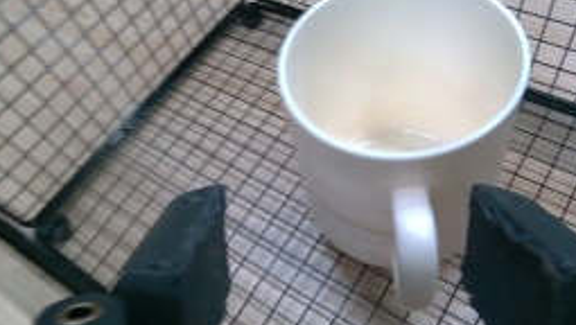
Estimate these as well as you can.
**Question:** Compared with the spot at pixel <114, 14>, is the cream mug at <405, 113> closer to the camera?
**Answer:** yes

